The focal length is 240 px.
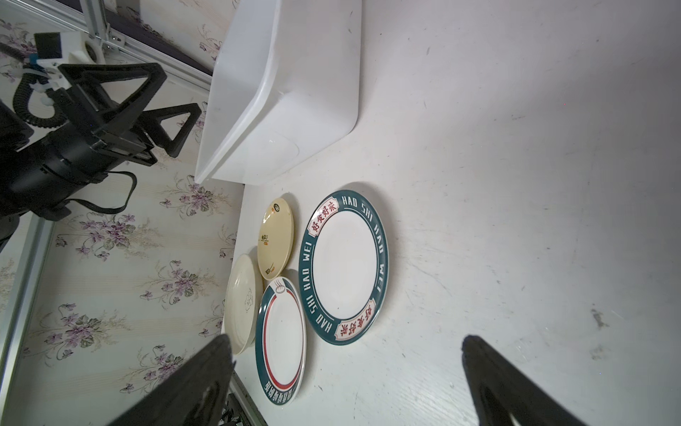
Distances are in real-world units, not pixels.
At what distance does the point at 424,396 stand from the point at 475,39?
0.318 meters

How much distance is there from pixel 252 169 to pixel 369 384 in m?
0.388

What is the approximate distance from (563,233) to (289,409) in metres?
0.411

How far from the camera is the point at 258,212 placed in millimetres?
615

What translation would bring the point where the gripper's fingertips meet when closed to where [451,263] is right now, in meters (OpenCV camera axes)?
(0.097, -0.007, 0.120)

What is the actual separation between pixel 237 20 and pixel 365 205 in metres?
0.492

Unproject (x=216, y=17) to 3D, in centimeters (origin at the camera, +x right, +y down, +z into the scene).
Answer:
(-30.0, -43.1, 56.8)

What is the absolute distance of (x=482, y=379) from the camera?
0.084 meters

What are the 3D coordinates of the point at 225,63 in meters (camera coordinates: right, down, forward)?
(-0.296, -0.346, 0.599)

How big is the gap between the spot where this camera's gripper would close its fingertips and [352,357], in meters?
0.225

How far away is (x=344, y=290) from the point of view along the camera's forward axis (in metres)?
0.317

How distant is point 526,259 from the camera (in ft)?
0.572

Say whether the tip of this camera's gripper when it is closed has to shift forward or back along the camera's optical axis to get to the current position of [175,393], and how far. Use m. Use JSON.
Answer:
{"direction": "back", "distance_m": 0.029}

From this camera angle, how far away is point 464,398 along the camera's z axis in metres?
0.190

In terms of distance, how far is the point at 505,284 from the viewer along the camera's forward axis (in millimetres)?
181

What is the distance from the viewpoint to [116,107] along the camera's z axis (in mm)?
255

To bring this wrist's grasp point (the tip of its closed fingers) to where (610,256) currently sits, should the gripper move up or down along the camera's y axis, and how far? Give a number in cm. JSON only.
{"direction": "up", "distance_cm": 2.5}

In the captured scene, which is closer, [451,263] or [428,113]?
[451,263]

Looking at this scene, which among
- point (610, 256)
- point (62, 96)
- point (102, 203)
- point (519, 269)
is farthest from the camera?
point (102, 203)

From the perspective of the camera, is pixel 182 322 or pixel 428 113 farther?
pixel 182 322

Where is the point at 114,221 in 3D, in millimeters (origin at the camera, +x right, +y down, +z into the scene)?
(-579, 24, 605)

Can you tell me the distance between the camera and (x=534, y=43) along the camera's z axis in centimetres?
19.4

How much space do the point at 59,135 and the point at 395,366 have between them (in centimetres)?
43.1

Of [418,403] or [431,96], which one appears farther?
[431,96]

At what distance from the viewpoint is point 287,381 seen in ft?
1.221

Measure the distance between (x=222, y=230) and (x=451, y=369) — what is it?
28.93 inches

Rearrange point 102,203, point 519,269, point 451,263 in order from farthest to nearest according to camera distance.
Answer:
point 102,203 > point 451,263 > point 519,269
